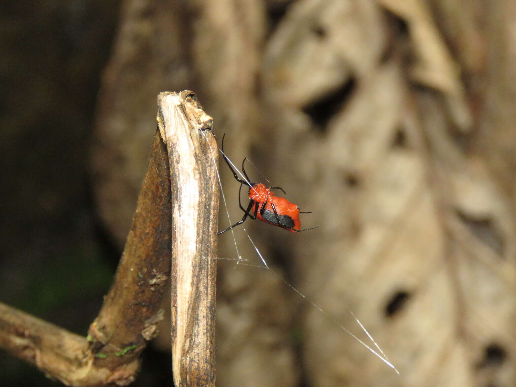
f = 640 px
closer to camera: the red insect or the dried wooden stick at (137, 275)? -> the dried wooden stick
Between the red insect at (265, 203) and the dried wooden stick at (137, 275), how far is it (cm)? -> 3.8 cm
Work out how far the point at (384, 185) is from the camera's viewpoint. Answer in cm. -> 14.8 cm
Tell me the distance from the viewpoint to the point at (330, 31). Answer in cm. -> 14.6 cm
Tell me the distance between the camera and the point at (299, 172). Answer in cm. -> 15.5 cm
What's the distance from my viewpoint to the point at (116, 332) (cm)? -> 9.0 cm
